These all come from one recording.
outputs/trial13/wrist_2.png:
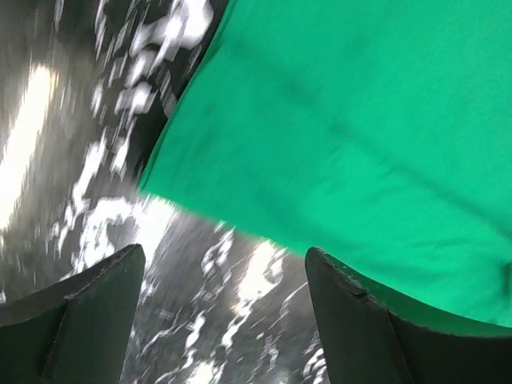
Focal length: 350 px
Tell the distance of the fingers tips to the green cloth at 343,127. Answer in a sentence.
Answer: The green cloth at 343,127 sits 17.3 centimetres from the gripper's fingertips.
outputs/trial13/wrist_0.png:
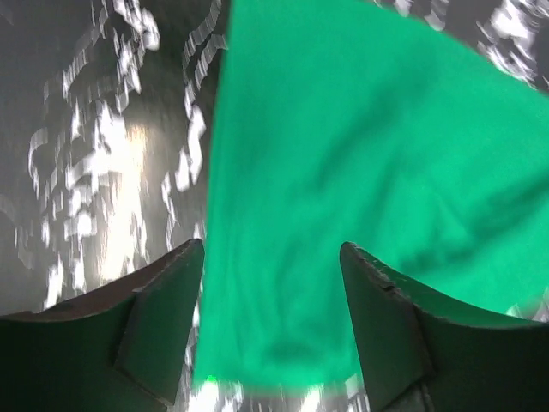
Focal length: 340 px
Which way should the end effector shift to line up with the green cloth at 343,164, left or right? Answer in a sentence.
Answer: To center on the green cloth at 343,164, the arm must translate right.
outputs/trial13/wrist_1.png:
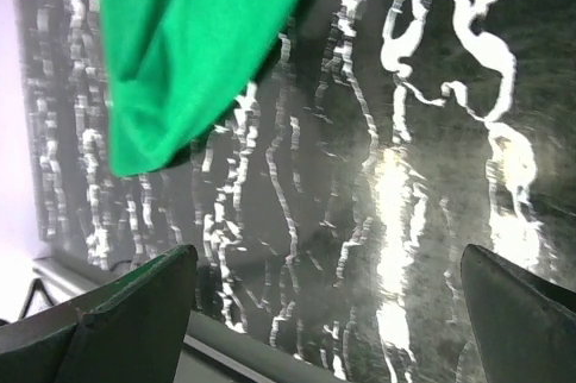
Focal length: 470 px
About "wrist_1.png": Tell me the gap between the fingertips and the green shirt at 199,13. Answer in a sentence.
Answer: The straight-line distance between the gripper tips and the green shirt at 199,13 is 22.9 centimetres.
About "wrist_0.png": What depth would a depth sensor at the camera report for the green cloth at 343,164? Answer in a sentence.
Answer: The green cloth at 343,164 lies at roughly 25.3 centimetres from the camera.
